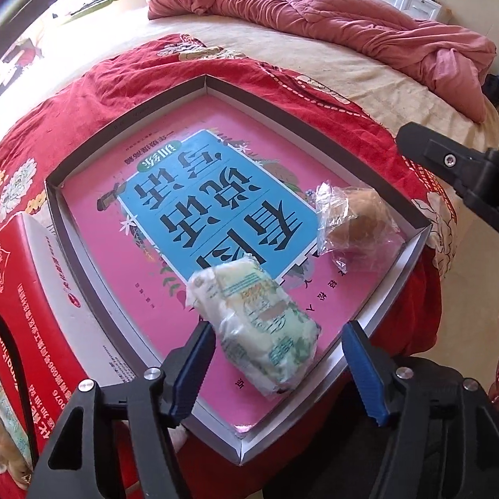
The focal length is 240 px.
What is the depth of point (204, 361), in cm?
9.7
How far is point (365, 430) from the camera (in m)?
0.137
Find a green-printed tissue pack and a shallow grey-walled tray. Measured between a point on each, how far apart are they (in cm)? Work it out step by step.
Green-printed tissue pack: pixel (253, 327), depth ≈ 12.2 cm
Shallow grey-walled tray: pixel (132, 116), depth ≈ 19.5 cm
Offset across the image ≈ 24.5 cm
Depth offset = 19.5 - 12.2 = 7.3 cm
Total distance = √(offset across the image² + depth offset²) = √(24.5² + 7.3²) = 25.6 cm
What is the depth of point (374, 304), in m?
0.161
